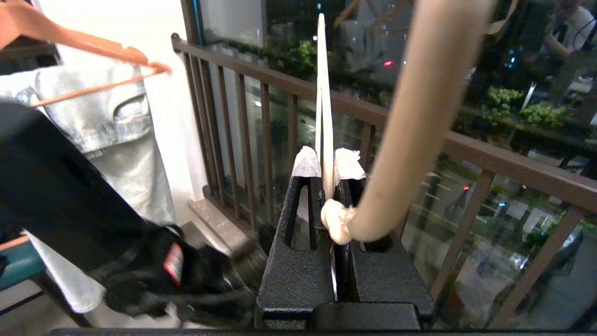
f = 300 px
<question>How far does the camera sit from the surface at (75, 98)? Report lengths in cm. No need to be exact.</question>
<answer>75</answer>
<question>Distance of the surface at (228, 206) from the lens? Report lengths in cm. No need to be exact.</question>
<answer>162</answer>
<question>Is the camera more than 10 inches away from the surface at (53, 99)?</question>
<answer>Yes</answer>
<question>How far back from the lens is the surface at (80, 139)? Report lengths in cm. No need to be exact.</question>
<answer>78</answer>
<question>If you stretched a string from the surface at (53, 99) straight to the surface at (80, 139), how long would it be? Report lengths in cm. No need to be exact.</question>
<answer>12</answer>
